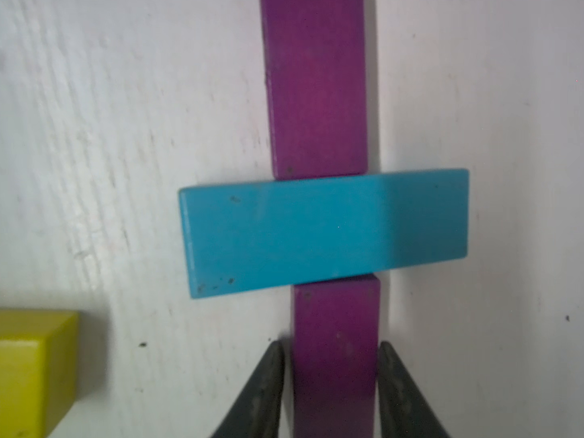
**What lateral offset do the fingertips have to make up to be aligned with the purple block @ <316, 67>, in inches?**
left 0.1 inches

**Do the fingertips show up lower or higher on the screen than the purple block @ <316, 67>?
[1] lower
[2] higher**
[1]

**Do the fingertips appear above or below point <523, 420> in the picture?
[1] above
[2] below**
[1]

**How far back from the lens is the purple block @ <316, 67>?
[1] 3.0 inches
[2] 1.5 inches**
[1]

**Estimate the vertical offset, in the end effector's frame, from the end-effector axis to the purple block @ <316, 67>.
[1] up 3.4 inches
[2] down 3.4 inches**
[1]

